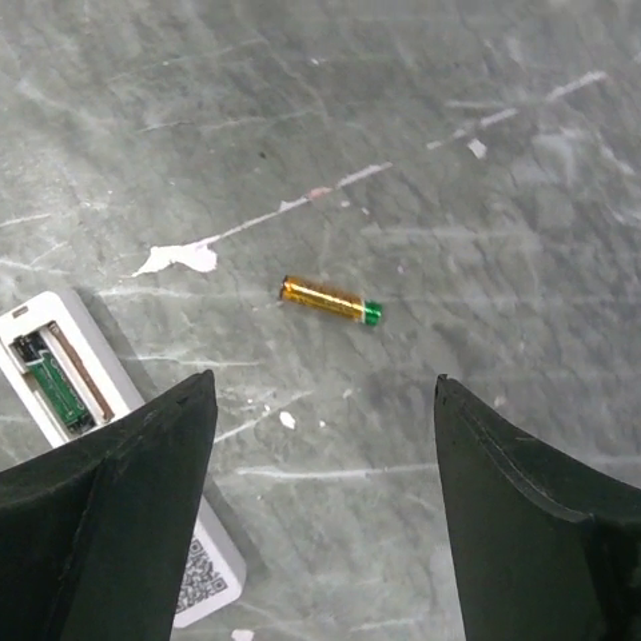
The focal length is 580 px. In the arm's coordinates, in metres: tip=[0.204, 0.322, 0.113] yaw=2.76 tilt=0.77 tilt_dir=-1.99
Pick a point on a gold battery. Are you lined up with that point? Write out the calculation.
Gold battery: at (303, 293)
Spot straight below the gripper: (324, 337)
Gap right in the image ≈ -0.008 m
Gap up in the image ≈ 0.020 m
Image right, in the arm's axes = (cos(yaw), sin(yaw)) = (cos(2.76), sin(2.76)) = (-0.928, 0.372)
Image up, in the arm's axes = (-sin(yaw), cos(yaw)) = (-0.372, -0.928)
Move = gap right × image right + gap up × image up = -0.008 × (-0.928, 0.372) + 0.020 × (-0.372, -0.928) = (0.000, -0.022) m
Target = tip + move = (0.204, 0.322) + (0.000, -0.022) = (0.204, 0.300) m
Length of the move = √(0.000² + (-0.022)²) = 0.022 m
Lined up (within 0.02 m)? 0.022 ≥ 0.02, so no
